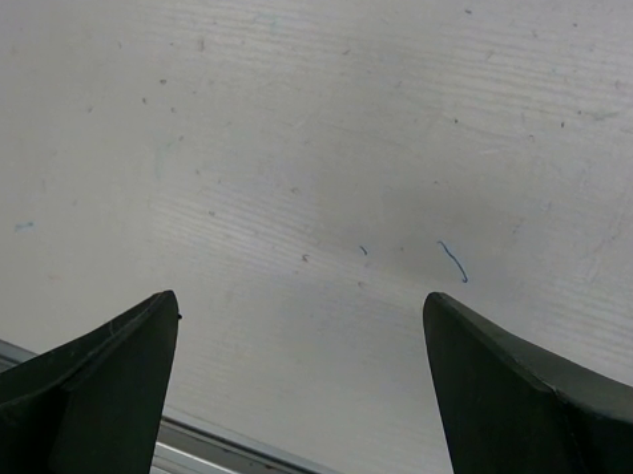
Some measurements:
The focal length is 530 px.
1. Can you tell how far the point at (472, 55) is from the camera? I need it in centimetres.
23.9 centimetres
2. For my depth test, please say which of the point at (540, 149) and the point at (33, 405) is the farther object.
The point at (540, 149)
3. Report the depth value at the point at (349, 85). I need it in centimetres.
25.6 centimetres
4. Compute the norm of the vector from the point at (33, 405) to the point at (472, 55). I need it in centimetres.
22.8 centimetres
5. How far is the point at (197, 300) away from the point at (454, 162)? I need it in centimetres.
15.8 centimetres
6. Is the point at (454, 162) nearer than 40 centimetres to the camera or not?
Yes
